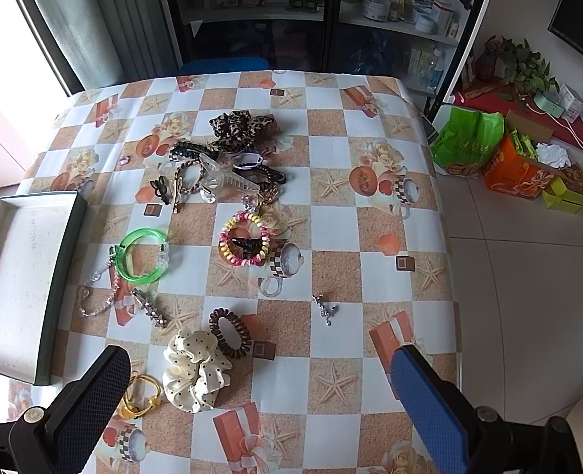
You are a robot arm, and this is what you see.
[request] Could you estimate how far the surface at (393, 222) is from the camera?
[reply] roughly 16.0 inches
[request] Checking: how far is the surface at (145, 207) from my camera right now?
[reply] roughly 16.2 inches
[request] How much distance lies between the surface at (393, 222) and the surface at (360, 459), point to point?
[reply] roughly 12.0 inches
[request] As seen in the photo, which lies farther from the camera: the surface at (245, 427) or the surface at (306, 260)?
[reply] the surface at (306, 260)
